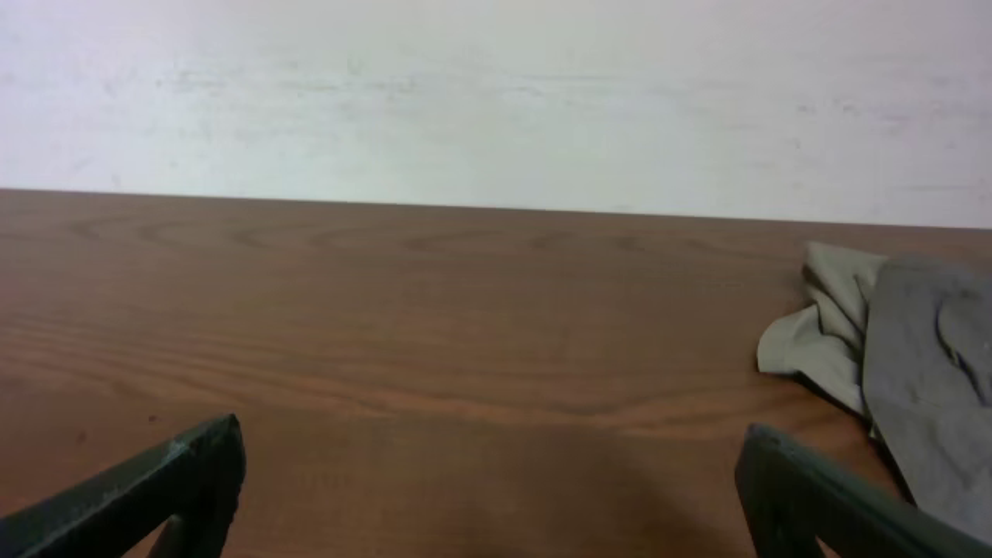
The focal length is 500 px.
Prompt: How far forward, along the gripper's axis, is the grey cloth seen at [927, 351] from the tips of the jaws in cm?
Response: 18.4

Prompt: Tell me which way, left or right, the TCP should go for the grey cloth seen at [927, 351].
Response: right

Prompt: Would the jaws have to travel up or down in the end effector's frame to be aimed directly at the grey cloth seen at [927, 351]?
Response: down

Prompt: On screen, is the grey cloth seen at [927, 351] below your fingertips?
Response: no

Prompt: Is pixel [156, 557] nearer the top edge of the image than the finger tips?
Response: no

